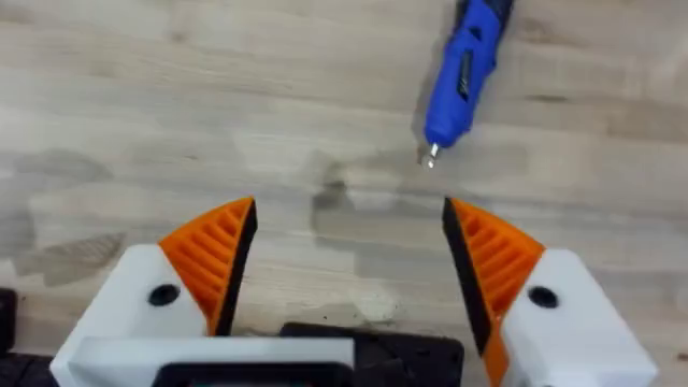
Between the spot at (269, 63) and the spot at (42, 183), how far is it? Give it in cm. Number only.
28.6

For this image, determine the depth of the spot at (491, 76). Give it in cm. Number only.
42.7

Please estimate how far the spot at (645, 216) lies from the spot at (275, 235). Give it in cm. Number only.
40.9

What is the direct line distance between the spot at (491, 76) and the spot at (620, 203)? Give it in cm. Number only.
20.0

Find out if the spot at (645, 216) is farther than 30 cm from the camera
Yes

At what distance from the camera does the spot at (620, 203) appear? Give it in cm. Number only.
43.3

